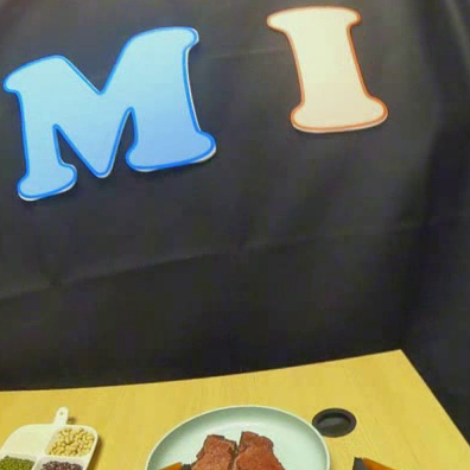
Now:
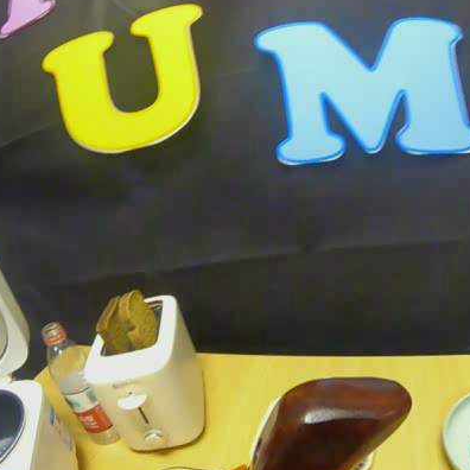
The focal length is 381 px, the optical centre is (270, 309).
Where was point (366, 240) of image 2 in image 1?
[99, 266]
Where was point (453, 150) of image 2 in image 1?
[186, 160]
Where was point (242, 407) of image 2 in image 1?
out of view
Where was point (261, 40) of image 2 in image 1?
[9, 82]
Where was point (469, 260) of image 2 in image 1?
[211, 274]
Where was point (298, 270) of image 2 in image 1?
[45, 302]
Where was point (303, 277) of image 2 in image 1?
[51, 309]
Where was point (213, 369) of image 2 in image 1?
out of view
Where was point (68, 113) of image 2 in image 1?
out of view
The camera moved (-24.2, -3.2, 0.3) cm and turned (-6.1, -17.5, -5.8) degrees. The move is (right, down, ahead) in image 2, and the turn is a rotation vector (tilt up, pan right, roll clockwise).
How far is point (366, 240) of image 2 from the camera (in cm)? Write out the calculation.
Match in image 1: (99, 266)
Lens distortion: too large to triangulate
Depth by eye ≈ 61.3 cm
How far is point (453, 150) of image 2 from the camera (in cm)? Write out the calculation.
Match in image 1: (186, 160)
Lens distortion: too large to triangulate
Depth by eye ≈ 51.2 cm
